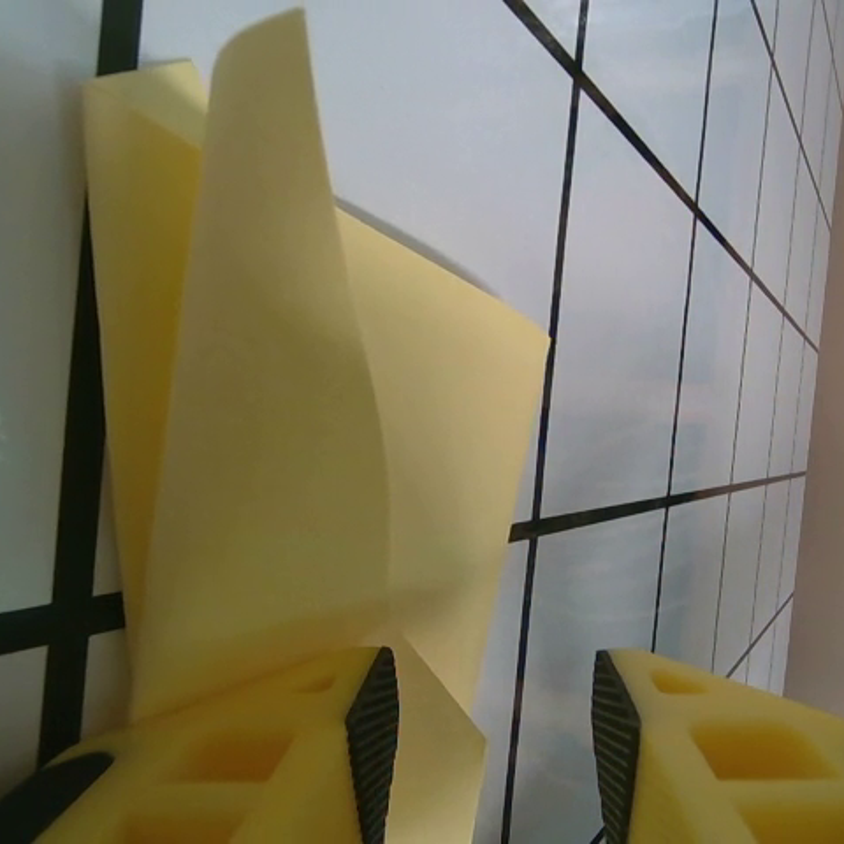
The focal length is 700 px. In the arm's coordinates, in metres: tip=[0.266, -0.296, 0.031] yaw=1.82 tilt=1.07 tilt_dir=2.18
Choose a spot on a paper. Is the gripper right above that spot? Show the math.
Paper: pixel (320, 400)
Spot straight below the gripper: (359, 639)
Error right in the picture ≈ -0.017 m
Error up in the picture ≈ 0.039 m
Picture right, in the arm's axes = (cos(yaw), sin(yaw)) = (cos(1.82), sin(1.82)) = (-0.247, 0.969)
Picture up, in the arm's axes = (-sin(yaw), cos(yaw)) = (-0.969, -0.247)
Move = error right · picture right + error up · picture up = -0.017 · (-0.247, 0.969) + 0.039 · (-0.969, -0.247) = (-0.034, -0.026) m
Target = tip + move = (0.266, -0.296) + (-0.034, -0.026) = (0.232, -0.322) m
Distance to move = √((-0.034)² + (-0.026)²) = 0.043 m
Lined up (within 0.02 m)? 0.043 ≥ 0.02, so no
